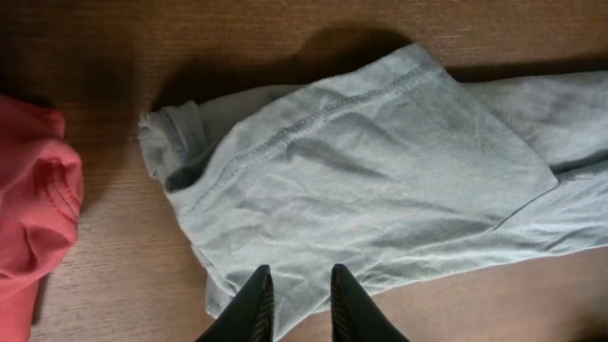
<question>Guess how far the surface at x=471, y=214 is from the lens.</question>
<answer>23.8 centimetres</answer>
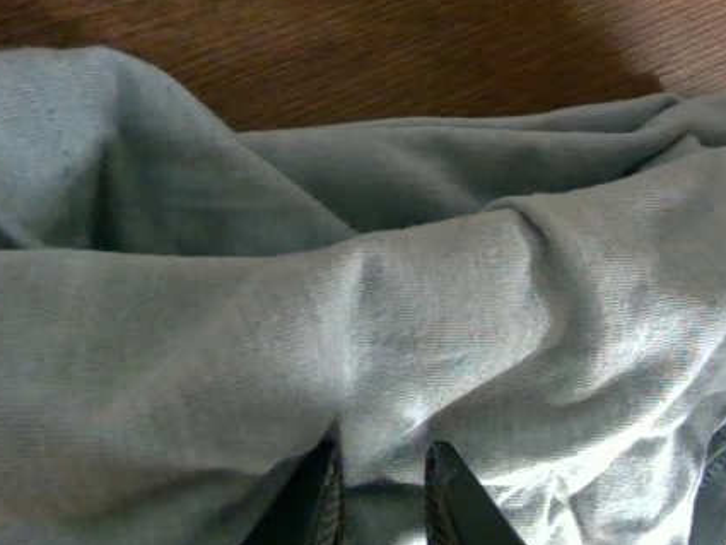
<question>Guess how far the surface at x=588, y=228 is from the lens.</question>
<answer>10.5 centimetres</answer>
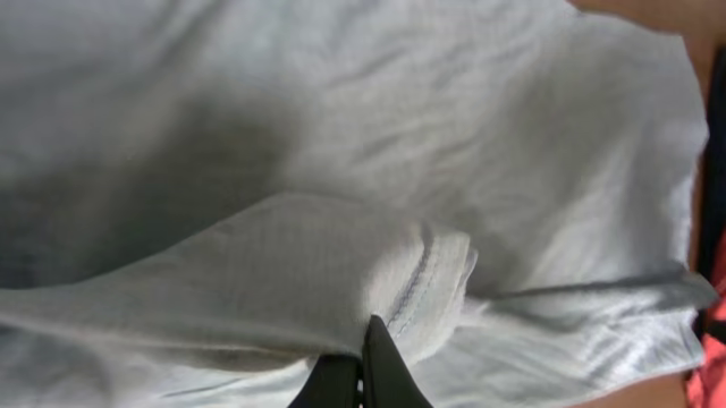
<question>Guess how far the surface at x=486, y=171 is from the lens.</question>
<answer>26.8 centimetres</answer>
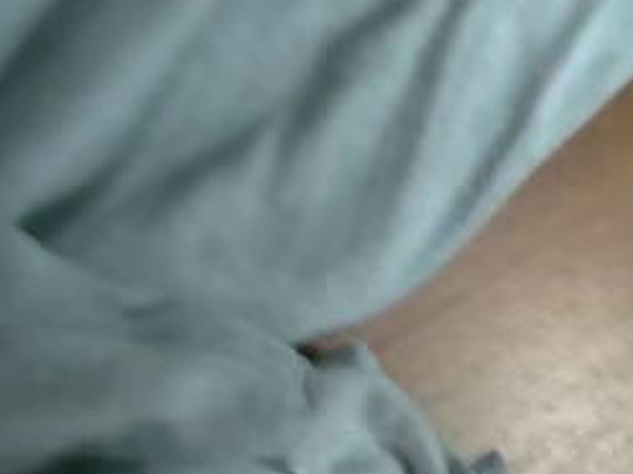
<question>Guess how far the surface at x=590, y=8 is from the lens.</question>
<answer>20.9 centimetres</answer>
